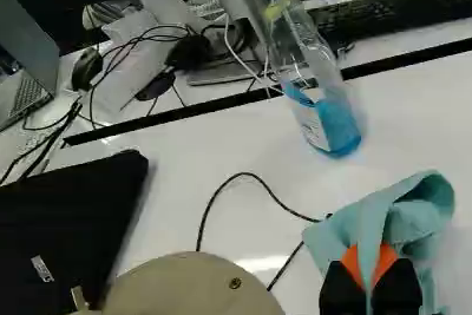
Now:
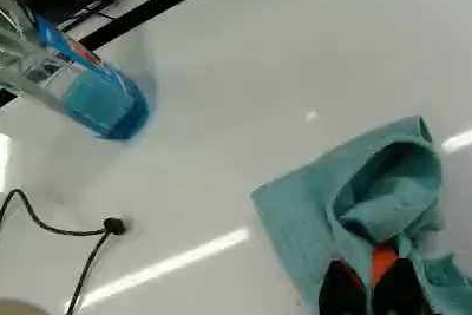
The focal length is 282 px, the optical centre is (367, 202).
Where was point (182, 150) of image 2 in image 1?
[387, 176]
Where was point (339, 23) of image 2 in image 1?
out of view
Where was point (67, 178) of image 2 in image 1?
[285, 175]
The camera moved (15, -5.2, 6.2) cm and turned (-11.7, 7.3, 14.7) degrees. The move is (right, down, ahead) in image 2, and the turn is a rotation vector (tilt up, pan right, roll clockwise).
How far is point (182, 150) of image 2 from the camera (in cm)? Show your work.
Same point in image 1: (387, 176)
Lens distortion: small
Corrected for the turn = (387, 176) rotated by (11.7, -7.3, -14.7) degrees = (336, 117)
Disparity in x = 336 - 182 = 154 px
Pixels from centre = 336 - 367 = -31 px
Depth = (focal length * move right - pixels from centre * move ahead) / disparity = (282 * 15 - (-31) * 6.2) / 154 = (4230 - (-192.2)) / 154 = 4422.2 / 154 = 28.7 cm
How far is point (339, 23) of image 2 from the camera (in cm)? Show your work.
Same point in image 1: out of view, so can't triangulate
Depth by eye ≈ 29.7 cm
